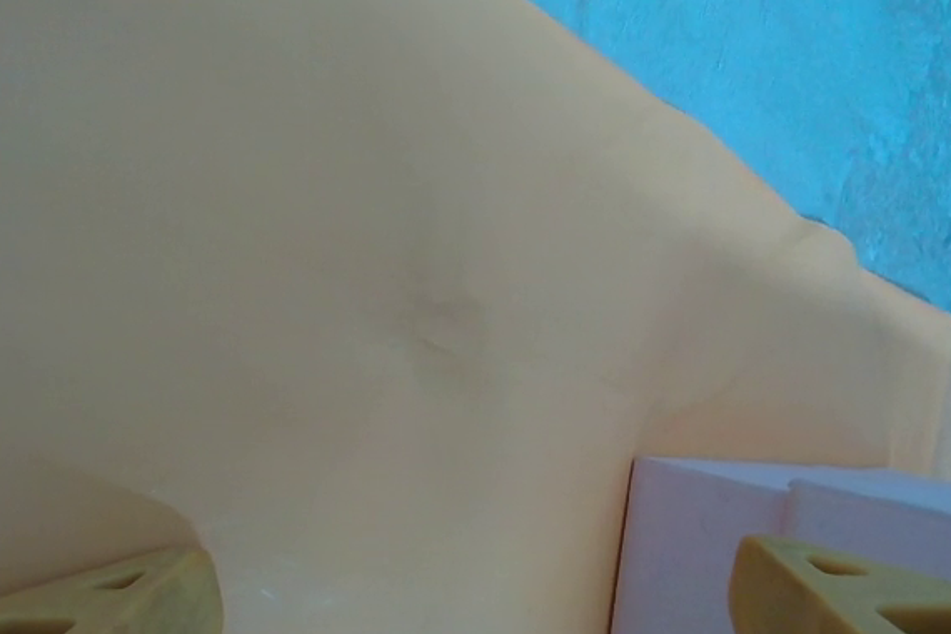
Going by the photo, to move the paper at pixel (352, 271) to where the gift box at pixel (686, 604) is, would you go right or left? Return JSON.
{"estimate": "right"}
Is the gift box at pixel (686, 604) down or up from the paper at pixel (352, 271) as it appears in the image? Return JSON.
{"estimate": "down"}
